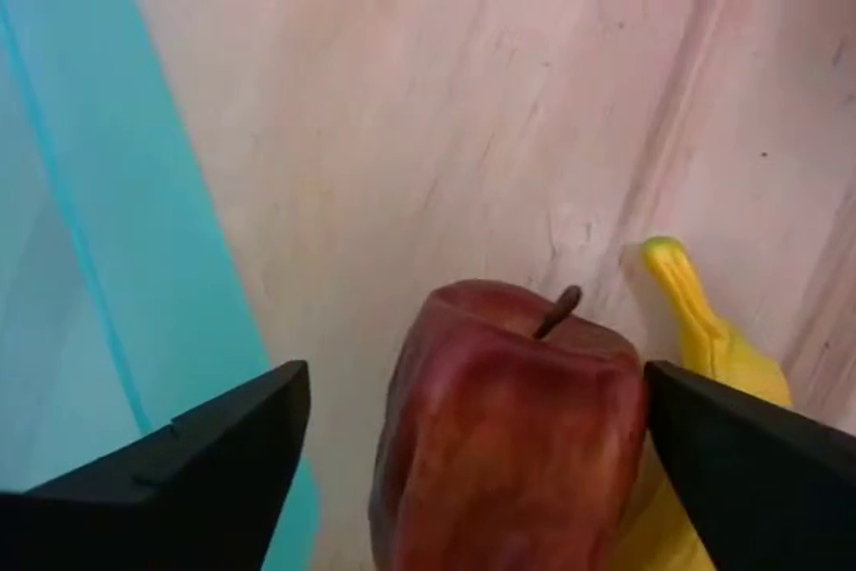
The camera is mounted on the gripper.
> If the yellow banana near 660,546 is handed over to where the red apple near 509,446 sits, which way does it travel in the image, right or left?
[a] left [b] right
[a]
> If the photo is flipped horizontally, on which side of the yellow banana near 660,546 would the red apple near 509,446 appear: left or right?
[a] left [b] right
[b]
> If we cropped this photo down to only its right half, would the part of the teal box near 89,330 still be in it?
[a] no [b] yes
[a]
> Which of the yellow banana near 660,546 or the red apple near 509,446 leaves more empty space between itself and the bottom of the image?
[a] the yellow banana [b] the red apple
[b]
> For a grab at the centre of this view, which way would the grab be too far relative to the teal box near 89,330, right or left?
[a] right [b] left
[a]
